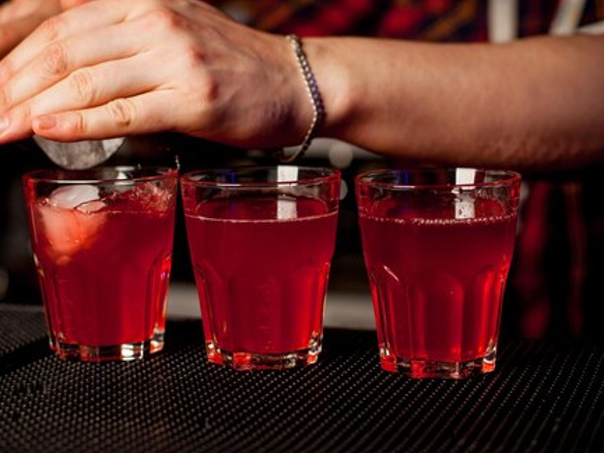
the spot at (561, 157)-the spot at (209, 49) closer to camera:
spot at (209, 49)
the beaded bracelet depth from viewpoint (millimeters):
841
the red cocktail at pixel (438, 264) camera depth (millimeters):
752
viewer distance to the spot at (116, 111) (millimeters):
787
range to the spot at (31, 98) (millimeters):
805
